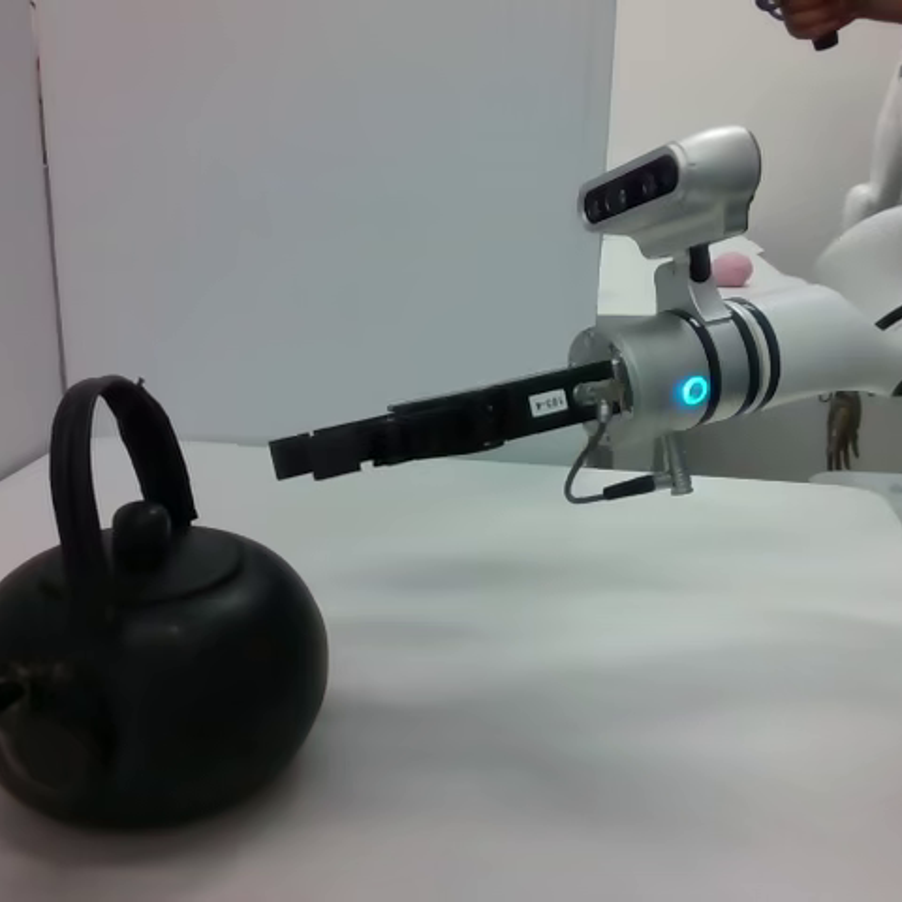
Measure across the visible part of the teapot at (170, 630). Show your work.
Physical size ≈ 12.0 cm
Edge pixels: (18, 569), (323, 691)
Apparent size = √((323 - 18)² + (691 - 569)²) = 328 px
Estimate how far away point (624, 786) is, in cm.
44.4
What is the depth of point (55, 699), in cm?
34.9
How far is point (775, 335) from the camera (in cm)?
50.1
